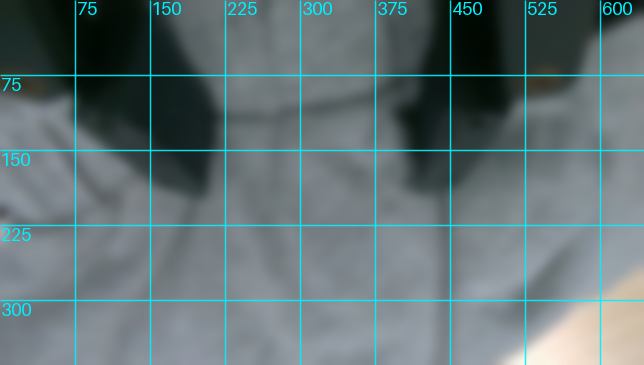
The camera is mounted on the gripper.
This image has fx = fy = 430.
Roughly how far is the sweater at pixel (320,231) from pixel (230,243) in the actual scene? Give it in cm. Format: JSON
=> {"estimate_cm": 2.2}
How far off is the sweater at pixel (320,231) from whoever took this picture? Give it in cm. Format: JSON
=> {"estimate_cm": 10.0}
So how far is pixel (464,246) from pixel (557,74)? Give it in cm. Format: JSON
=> {"estimate_cm": 5.0}
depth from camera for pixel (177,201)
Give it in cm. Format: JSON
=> {"estimate_cm": 10.2}
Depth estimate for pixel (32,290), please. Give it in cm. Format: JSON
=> {"estimate_cm": 10.7}
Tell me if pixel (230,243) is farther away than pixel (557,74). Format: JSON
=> {"estimate": true}
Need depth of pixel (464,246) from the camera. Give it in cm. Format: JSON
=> {"estimate_cm": 10.1}
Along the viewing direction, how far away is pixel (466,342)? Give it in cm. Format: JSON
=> {"estimate_cm": 12.1}
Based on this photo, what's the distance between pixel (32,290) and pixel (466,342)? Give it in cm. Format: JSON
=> {"estimate_cm": 11.5}
